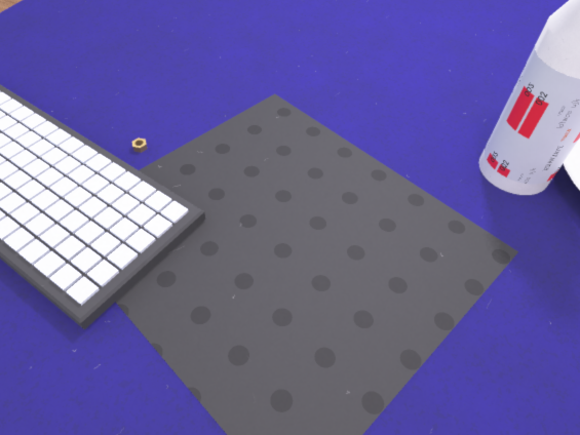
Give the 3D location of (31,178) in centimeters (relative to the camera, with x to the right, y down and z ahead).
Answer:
(-22.9, -3.5, 41.1)

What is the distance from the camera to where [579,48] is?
0.338m

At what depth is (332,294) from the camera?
36.7cm

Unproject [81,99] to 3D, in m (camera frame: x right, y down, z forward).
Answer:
(-0.228, -0.130, 0.507)

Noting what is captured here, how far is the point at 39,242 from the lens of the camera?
0.364 m

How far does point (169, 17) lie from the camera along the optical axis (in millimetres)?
625

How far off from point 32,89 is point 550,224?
547 mm

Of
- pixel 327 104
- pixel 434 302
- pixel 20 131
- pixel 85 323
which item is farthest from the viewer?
pixel 327 104

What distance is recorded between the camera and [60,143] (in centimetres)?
43.7

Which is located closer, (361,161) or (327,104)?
(361,161)

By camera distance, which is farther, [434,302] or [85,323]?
[434,302]

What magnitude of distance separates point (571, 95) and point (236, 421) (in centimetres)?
34.0

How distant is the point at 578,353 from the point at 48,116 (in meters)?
0.508

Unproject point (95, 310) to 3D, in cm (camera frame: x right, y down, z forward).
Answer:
(-14.0, 6.7, 33.6)

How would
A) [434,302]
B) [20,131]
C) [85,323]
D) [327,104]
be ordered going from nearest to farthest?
[85,323]
[434,302]
[20,131]
[327,104]

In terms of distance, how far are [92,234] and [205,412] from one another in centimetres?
16.7

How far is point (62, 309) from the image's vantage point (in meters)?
0.339

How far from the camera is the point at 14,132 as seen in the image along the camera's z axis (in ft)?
1.452

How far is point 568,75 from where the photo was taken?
1.157ft

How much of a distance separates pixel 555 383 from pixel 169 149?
0.379m

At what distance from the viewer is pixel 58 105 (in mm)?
499

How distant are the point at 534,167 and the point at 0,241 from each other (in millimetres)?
452
